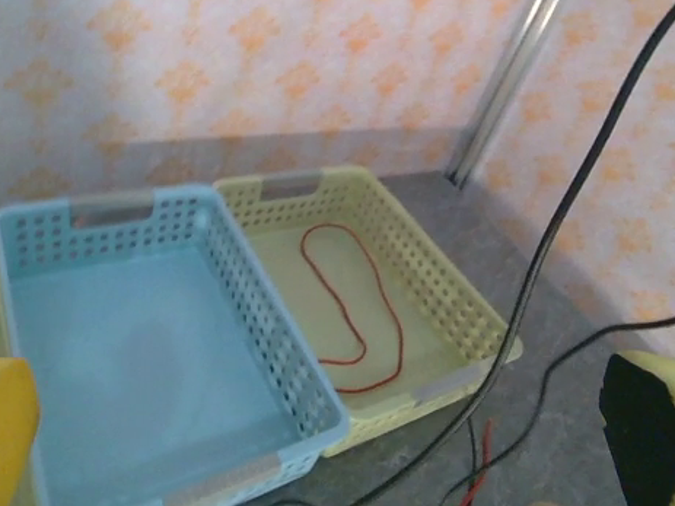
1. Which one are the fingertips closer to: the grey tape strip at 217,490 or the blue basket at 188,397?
grey tape strip
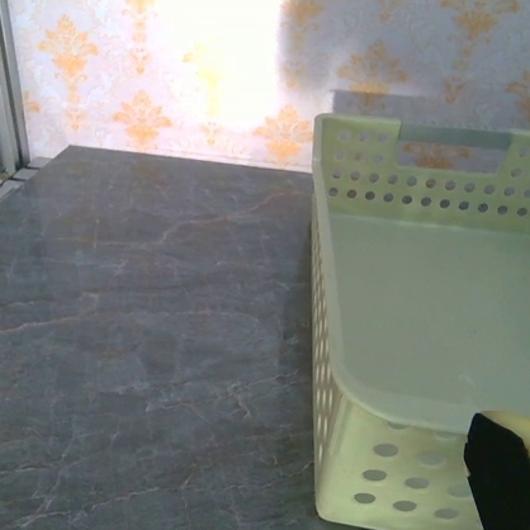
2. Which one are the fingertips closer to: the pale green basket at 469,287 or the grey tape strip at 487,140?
pale green basket
